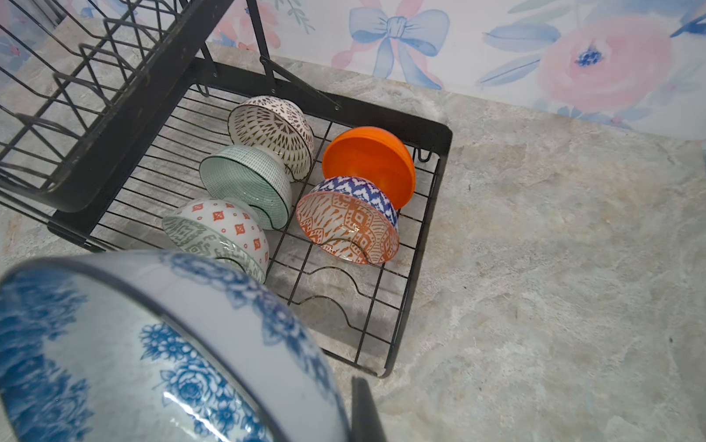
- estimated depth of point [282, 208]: 35.0 centimeters
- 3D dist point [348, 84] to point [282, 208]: 25.5 centimeters
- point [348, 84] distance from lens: 49.2 centimeters
